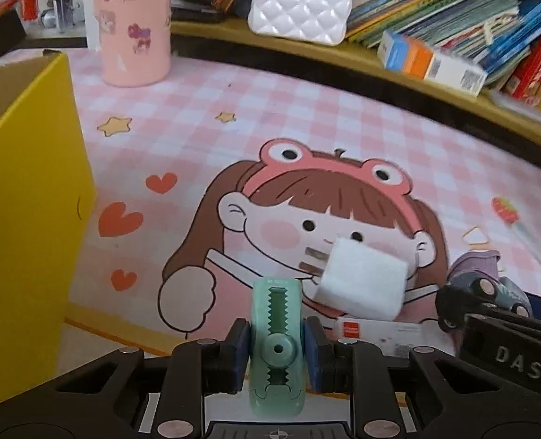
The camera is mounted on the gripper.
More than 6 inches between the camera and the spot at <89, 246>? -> Yes.
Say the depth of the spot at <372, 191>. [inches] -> 11.9
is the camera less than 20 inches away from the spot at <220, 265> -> Yes.
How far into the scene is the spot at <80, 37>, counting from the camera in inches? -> 20.0
